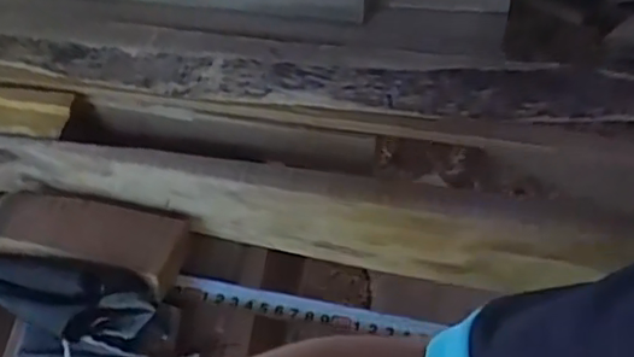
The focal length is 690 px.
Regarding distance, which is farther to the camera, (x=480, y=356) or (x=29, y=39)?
(x=29, y=39)

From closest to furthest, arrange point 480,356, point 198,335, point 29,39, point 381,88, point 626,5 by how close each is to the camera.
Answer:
point 480,356, point 198,335, point 381,88, point 29,39, point 626,5

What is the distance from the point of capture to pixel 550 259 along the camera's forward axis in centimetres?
44.5

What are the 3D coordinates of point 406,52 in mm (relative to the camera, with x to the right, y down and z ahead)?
(64, -93, 523)

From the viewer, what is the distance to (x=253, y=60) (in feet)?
1.706

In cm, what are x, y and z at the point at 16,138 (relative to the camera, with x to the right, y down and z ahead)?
(-23.0, -3.1, 50.1)

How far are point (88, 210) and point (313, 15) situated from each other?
0.256 meters

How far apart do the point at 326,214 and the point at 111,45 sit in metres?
0.229

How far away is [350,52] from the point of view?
51.9cm

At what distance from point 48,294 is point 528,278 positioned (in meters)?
0.294

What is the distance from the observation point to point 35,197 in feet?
1.546

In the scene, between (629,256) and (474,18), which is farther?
(474,18)

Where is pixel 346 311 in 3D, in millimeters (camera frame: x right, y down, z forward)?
(17, 84, 447)

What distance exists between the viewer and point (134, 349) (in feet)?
1.334

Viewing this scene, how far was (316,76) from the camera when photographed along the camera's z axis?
0.509 metres

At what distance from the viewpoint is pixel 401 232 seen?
0.457 metres

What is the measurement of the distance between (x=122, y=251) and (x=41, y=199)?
0.080 metres

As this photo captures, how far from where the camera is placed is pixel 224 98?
0.520 meters

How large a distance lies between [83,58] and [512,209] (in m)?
0.341

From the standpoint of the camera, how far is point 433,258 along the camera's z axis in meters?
0.460

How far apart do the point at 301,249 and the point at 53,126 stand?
21.6 cm

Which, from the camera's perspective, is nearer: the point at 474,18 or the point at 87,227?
the point at 87,227

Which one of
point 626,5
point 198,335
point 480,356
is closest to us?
point 480,356
